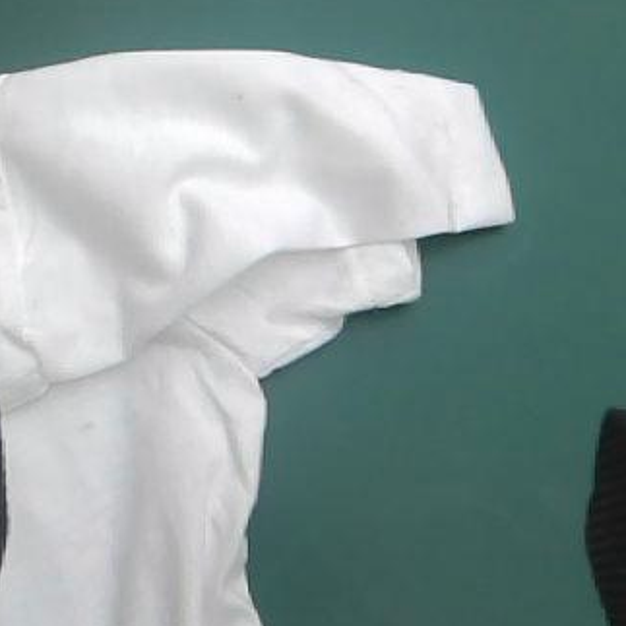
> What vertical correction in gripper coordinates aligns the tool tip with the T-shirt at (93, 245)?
down 4.4 cm
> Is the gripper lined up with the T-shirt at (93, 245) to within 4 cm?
nope
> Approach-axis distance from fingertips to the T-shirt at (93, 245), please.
18.3 cm
